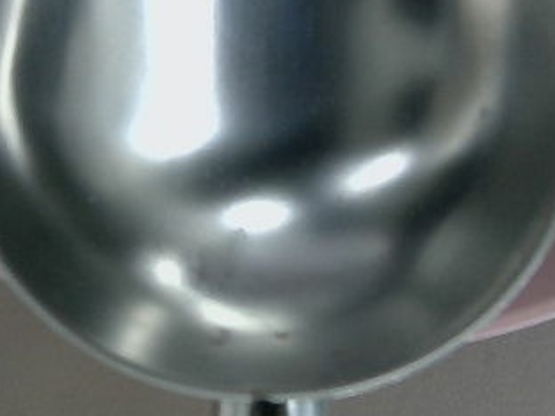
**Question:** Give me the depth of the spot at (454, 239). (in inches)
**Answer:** 5.1in from the camera.

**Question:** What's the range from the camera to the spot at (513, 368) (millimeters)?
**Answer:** It's 261mm away.

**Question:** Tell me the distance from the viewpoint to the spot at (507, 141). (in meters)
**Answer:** 0.130m from the camera.

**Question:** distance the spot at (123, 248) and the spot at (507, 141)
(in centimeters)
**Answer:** Roughly 6.1cm.

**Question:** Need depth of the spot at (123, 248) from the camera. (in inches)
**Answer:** The depth is 4.9in.

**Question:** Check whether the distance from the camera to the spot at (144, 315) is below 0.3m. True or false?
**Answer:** True

